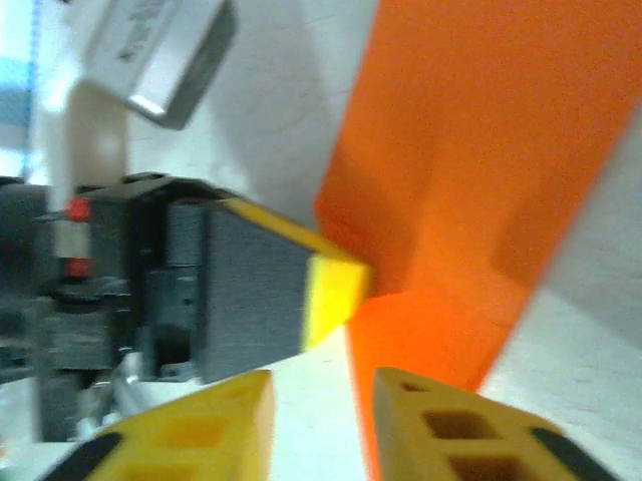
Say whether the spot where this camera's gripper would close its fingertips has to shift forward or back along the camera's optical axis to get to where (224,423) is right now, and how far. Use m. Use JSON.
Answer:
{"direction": "back", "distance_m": 0.024}

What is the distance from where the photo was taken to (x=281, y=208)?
0.192 meters

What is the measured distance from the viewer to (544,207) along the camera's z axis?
0.383 ft

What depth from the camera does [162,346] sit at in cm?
13.0

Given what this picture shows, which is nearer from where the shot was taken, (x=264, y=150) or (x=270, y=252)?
(x=270, y=252)

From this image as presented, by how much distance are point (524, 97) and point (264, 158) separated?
12.0cm

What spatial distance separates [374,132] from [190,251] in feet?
0.276

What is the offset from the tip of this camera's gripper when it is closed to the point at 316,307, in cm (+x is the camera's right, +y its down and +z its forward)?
(-0.1, -1.4, 3.7)

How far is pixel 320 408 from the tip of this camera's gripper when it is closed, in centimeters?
9.6

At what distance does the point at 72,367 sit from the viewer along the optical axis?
97mm

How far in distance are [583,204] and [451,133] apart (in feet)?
0.151

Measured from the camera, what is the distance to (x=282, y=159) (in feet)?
0.623

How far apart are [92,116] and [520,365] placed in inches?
6.06

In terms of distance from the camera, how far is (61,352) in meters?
0.096

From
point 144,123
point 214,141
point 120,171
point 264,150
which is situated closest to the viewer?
point 120,171

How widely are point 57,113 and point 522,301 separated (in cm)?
14.9

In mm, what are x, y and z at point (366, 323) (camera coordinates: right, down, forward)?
(21, 33, 161)

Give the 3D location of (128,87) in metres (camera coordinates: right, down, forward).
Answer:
(-0.053, -0.043, 0.110)

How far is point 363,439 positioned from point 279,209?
0.359ft

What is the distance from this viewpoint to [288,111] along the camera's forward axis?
186 mm

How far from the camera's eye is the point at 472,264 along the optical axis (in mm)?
132

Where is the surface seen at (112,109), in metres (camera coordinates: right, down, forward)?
(-0.067, -0.043, 0.128)

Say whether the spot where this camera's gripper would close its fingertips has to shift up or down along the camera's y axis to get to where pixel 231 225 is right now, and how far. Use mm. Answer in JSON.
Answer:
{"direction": "up", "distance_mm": 40}

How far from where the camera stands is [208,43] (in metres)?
0.115

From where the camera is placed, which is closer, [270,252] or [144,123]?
[270,252]

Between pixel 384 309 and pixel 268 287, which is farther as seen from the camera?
pixel 384 309

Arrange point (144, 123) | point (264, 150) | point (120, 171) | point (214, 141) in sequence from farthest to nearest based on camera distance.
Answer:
point (144, 123), point (214, 141), point (264, 150), point (120, 171)
